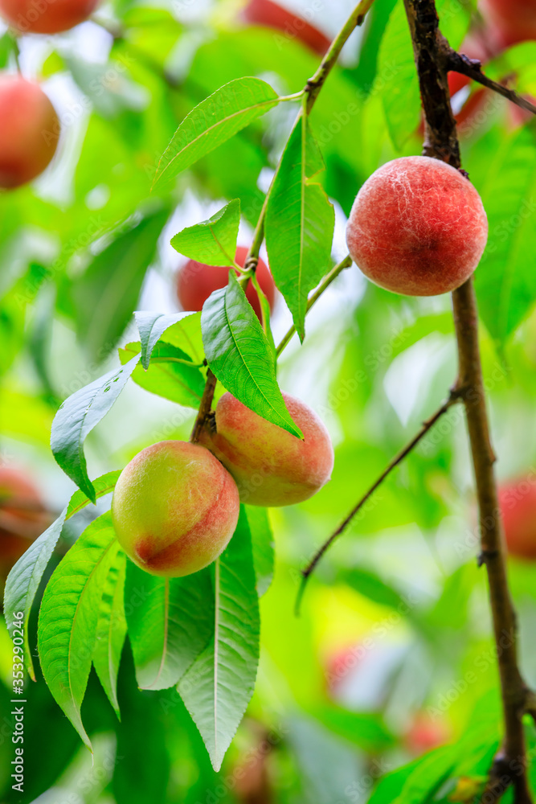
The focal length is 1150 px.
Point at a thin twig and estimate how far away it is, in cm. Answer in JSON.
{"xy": [374, 486], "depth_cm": 57.1}
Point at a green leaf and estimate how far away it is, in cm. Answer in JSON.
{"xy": [226, 651], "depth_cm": 52.8}
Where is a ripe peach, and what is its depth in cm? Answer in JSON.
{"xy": [417, 227], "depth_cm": 48.0}
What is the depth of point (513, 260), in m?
0.684
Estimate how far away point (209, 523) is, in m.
0.471
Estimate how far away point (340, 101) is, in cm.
74.3
